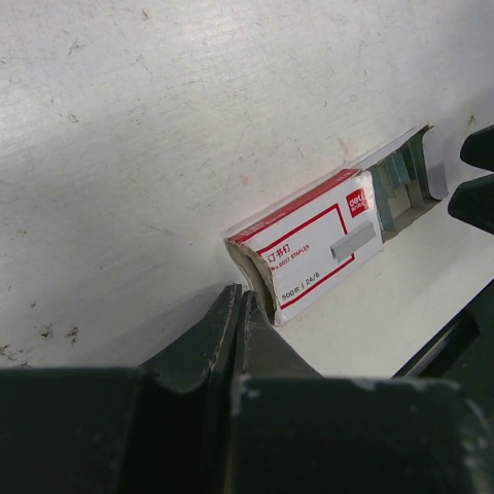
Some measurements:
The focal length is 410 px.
Query: Test: the box width greater than 3 in? Write 1 for yes and 0 for no.
Result: 0
Query: what is distance of the box to the camera
Measure in inches. Just the number.
Result: 6.2
